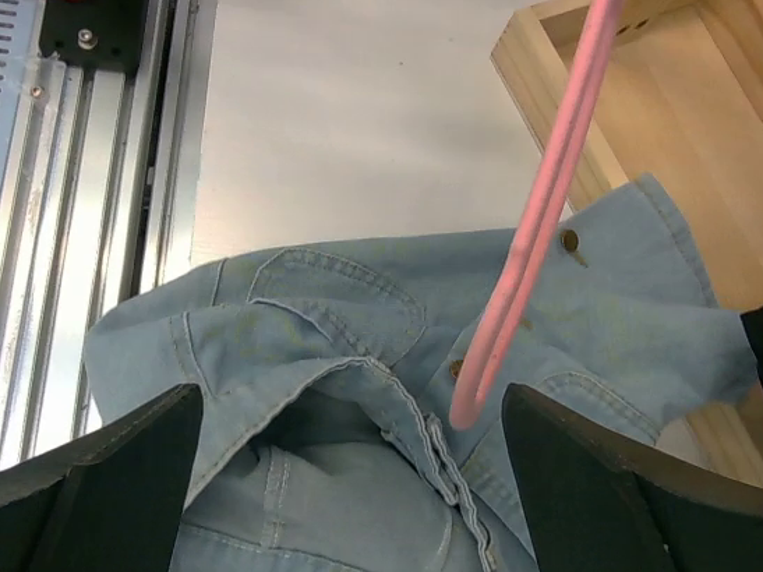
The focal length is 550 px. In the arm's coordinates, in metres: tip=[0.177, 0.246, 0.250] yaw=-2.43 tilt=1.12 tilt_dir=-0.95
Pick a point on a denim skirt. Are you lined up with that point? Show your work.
Denim skirt: at (310, 335)
Spot straight below the gripper: (295, 435)
Gap right in the picture ≈ 0.005 m
Gap up in the picture ≈ 0.056 m
Picture right, in the arm's axes = (cos(yaw), sin(yaw)) = (cos(-2.43), sin(-2.43)) = (-0.757, -0.653)
Picture up, in the arm's axes = (-sin(yaw), cos(yaw)) = (0.653, -0.757)
Move = gap right × picture right + gap up × picture up = 0.005 × (-0.757, -0.653) + 0.056 × (0.653, -0.757) = (0.033, -0.046) m
Target = tip + move = (0.177, 0.246) + (0.033, -0.046) = (0.210, 0.200) m
Length of the move = √(0.033² + (-0.046)²) = 0.057 m
Lined up (within 0.02 m)? 0.057 ≥ 0.02, so no
